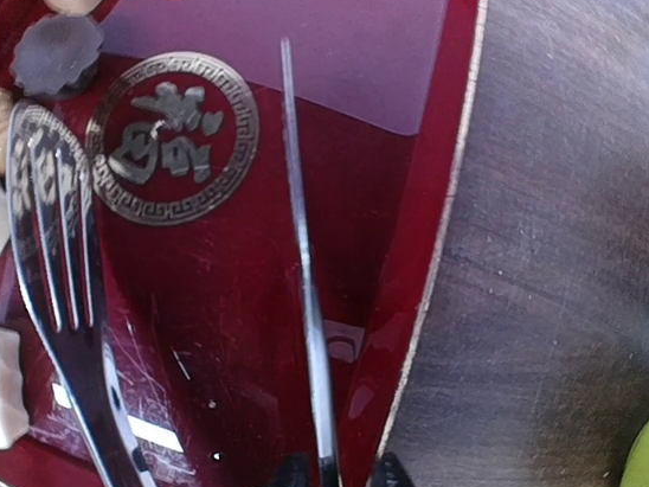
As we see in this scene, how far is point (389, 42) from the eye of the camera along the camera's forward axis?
0.124 m

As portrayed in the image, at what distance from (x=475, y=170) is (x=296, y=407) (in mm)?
95

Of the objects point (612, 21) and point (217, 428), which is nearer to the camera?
point (217, 428)

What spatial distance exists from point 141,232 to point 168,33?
0.066 meters

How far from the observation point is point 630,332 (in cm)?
13.3

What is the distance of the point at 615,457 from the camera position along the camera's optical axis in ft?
0.422

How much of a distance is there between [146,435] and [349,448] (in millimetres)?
62

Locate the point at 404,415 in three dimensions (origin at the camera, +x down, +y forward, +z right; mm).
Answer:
(54, 118, 25)

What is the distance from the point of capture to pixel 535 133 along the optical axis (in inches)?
5.16

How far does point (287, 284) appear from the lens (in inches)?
4.49

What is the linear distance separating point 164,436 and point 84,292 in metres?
0.053

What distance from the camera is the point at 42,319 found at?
67 millimetres

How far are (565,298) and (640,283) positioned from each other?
4.7cm

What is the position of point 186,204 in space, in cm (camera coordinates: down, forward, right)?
(-1.1, 11.1, -4.0)

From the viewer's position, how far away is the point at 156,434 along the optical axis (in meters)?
0.106

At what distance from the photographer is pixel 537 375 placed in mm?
125

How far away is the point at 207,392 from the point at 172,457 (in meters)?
0.026

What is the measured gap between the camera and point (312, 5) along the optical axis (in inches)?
4.77

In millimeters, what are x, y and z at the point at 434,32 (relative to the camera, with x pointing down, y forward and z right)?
(-75, 126, 38)

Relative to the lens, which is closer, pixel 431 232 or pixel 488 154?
pixel 431 232

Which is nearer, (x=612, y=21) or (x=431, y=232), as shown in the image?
(x=431, y=232)
